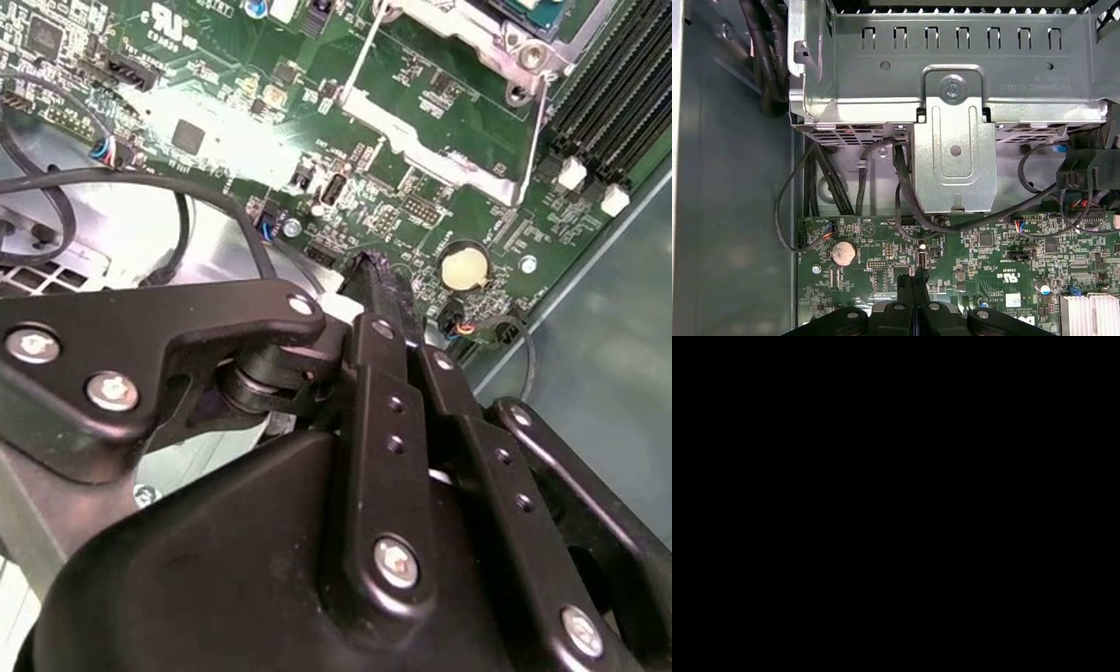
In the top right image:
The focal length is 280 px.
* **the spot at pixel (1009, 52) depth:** 16.7 cm
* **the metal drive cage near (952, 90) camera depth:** 16.5 cm
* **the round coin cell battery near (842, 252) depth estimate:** 23.3 cm
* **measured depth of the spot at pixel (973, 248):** 24.2 cm
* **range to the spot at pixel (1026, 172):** 26.0 cm
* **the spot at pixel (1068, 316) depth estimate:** 23.1 cm
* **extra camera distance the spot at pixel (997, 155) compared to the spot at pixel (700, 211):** 14.0 cm
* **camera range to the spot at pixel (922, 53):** 16.6 cm
